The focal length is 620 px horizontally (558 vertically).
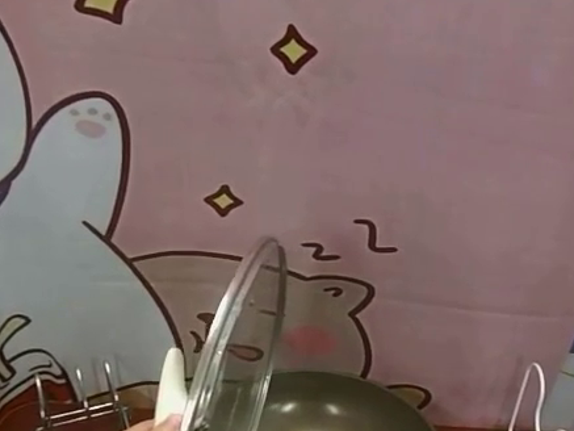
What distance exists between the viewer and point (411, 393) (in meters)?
0.782

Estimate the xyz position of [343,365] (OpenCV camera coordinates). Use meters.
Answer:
(0.075, 0.220, 0.796)

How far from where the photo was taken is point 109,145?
640mm

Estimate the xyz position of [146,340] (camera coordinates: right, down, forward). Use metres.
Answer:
(-0.178, 0.177, 0.779)

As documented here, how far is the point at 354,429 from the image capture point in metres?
0.721

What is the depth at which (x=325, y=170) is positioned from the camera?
0.647m

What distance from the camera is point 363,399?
735mm

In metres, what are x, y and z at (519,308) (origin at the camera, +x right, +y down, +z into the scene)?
(0.274, 0.121, 0.703)

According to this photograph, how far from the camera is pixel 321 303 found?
74.0 cm

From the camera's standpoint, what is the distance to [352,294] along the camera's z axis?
2.381 ft

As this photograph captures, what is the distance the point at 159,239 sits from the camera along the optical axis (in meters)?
0.696

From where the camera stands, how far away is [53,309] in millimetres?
785
